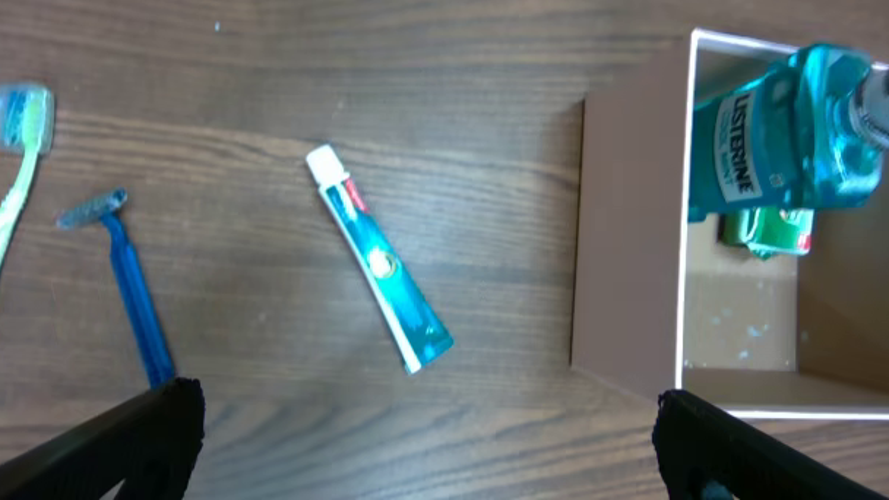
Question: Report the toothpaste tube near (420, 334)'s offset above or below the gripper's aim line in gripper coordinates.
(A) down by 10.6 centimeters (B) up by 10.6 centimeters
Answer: A

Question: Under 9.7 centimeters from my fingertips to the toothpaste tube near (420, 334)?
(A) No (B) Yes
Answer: A

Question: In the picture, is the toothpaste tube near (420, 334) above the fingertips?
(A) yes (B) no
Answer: A

